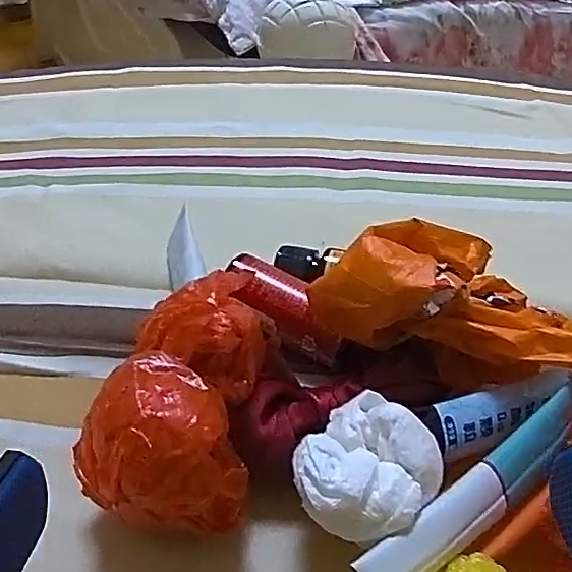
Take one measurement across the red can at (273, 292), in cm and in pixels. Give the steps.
Physical size ≈ 5.3 cm
Edges: (237, 257), (337, 354)
Apparent size = sqrt((337 - 237)^2 + (354 - 257)^2) = 139 px
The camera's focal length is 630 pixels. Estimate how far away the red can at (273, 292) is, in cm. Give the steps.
Distance = focal length * physical size / apparent size = 630 * 5.3 / 139 = 24.0 cm
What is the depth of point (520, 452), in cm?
16.0
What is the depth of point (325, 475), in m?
0.144
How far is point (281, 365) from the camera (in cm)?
19.8
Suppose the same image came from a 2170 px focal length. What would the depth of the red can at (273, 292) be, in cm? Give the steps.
Distance = focal length * physical size / apparent size = 2170 * 5.3 / 139 = 82.7 cm
